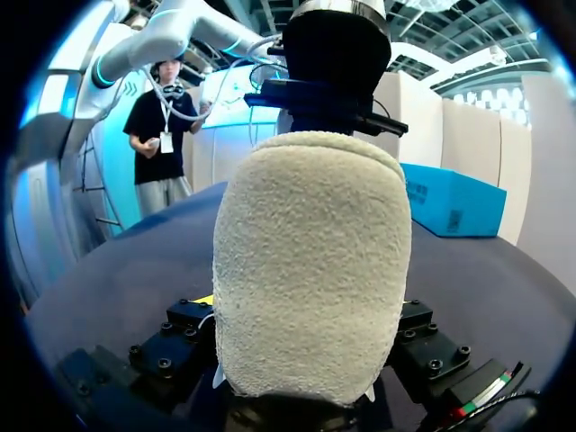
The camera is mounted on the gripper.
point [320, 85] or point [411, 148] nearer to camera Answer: Point [320, 85]
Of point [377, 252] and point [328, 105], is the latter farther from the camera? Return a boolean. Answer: True
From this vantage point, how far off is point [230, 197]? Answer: 6.4 cm
